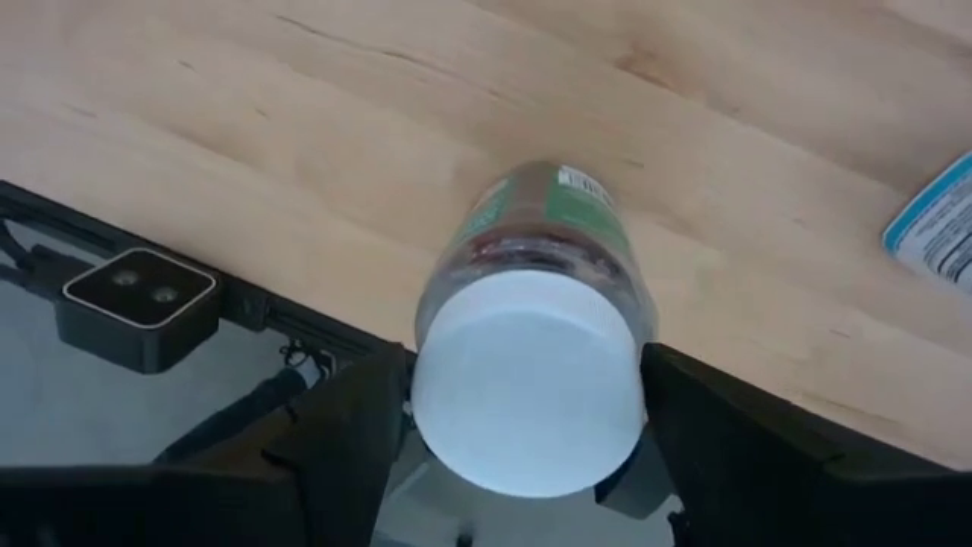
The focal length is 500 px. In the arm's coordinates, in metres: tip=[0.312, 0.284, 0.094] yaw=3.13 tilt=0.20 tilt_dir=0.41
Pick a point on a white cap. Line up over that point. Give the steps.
White cap: at (527, 397)
Spot straight below the gripper: (529, 361)
Gap right in the picture ≈ 0.001 m
Gap up in the picture ≈ 0.003 m
Picture right, in the arm's axes = (cos(yaw), sin(yaw)) = (cos(3.13), sin(3.13)) = (-1.000, 0.012)
Picture up, in the arm's axes = (-sin(yaw), cos(yaw)) = (-0.012, -1.000)
Move = gap right × picture right + gap up × picture up = 0.001 × (-1.000, 0.012) + 0.003 × (-0.012, -1.000) = (-0.001, -0.003) m
Goal = tip + move = (0.312, 0.284) + (-0.001, -0.003) = (0.311, 0.281) m
Distance to move = √((-0.001)² + (-0.003)²) = 0.003 m
Lined up to begin with (within 0.02 m)? 0.003 < 0.02, so yes
